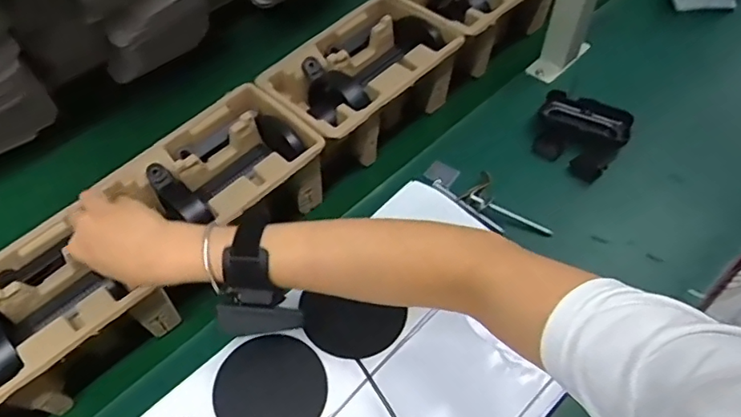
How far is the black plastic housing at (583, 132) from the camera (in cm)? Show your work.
Edge pixels: (539, 108), (618, 152)
True span ≈ 11.2 cm
Span in pixels = √((618 − 539)² + (152 − 108)²) = 90 px
Focal length ≈ 540 px
Distance = focal length × true span ÷ span in pixels = 540 × 11.2 ÷ 90 = 67.2 cm
